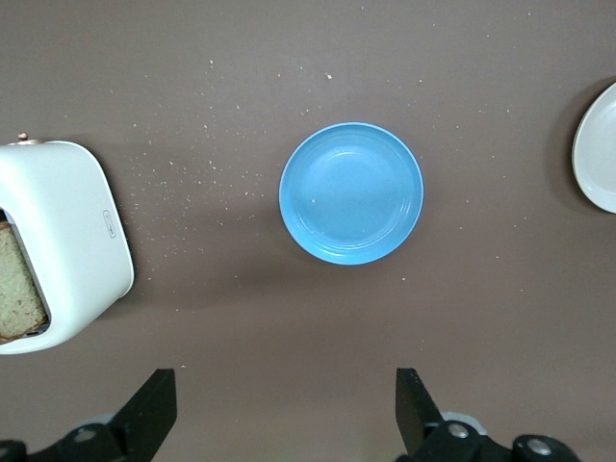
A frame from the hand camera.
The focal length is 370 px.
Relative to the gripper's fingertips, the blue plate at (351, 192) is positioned 6.7 cm to the right, 8.9 cm up and 37.4 cm forward.
